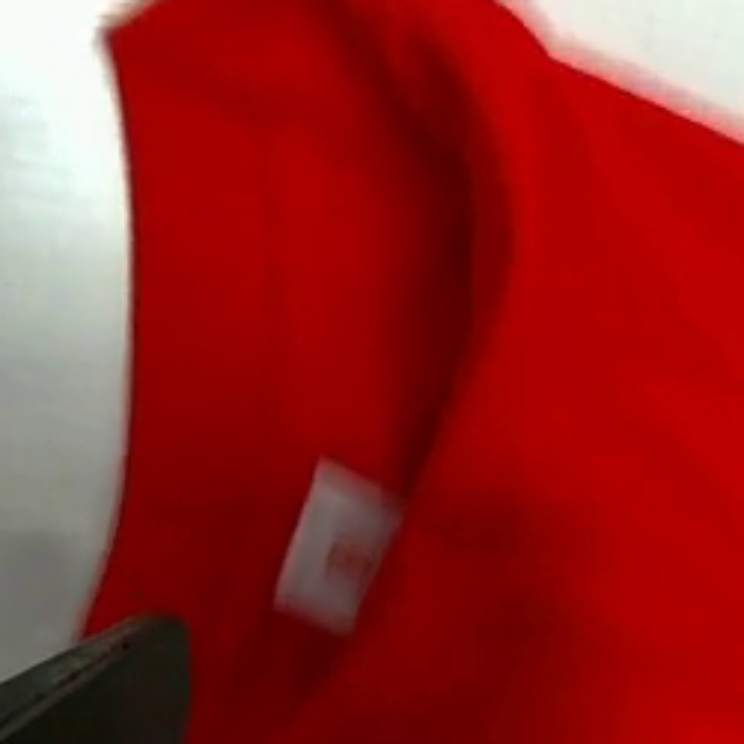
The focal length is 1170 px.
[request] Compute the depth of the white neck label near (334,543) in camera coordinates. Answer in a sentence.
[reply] The range from the camera to the white neck label near (334,543) is 199 mm.
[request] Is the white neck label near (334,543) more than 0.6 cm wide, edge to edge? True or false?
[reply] true
